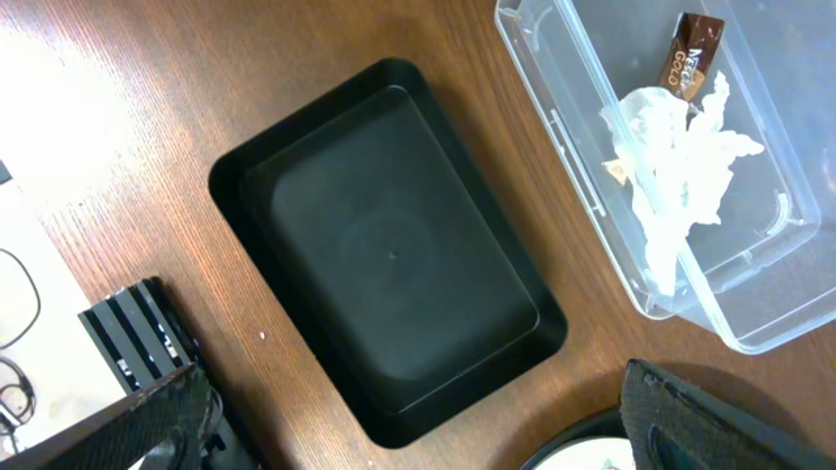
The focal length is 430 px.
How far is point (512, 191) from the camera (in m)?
0.375
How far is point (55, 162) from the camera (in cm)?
34.9
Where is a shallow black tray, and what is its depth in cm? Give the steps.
Position in the image: (355, 201)
Edges: (301, 110), (479, 399)
Apparent size = √((479 − 301)² + (399 − 110)²) = 339 px
Physical size ≈ 28.1 cm
Depth = focal length × physical size ÷ apparent size = 430 × 28.1 ÷ 339 = 35.6 cm
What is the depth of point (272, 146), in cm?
34.6
